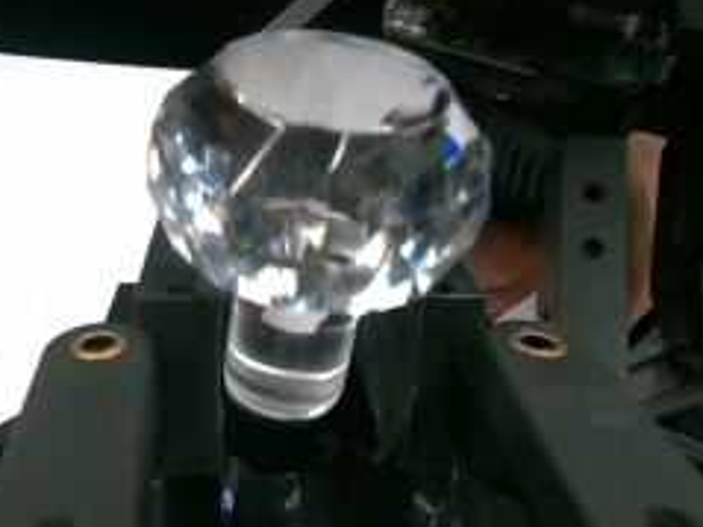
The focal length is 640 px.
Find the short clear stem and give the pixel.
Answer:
[289, 366]

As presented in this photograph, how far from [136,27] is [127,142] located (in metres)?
0.546

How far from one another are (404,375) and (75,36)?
926mm

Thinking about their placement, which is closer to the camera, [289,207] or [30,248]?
[289,207]

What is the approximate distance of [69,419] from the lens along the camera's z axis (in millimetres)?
62

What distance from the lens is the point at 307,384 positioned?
0.091m

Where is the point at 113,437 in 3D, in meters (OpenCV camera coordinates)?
(-0.024, 0.017, 0.061)

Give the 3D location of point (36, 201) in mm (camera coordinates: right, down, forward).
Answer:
(-162, -32, 309)

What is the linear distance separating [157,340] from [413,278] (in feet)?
0.113

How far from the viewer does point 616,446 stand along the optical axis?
0.220ft

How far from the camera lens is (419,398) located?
90 millimetres

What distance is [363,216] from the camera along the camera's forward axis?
76 mm

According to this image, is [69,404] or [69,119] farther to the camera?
[69,119]

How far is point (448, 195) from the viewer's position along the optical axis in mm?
82

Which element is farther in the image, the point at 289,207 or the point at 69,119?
the point at 69,119

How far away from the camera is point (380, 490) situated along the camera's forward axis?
99 millimetres

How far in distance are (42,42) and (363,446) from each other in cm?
96.7

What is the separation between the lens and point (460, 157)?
0.272 ft
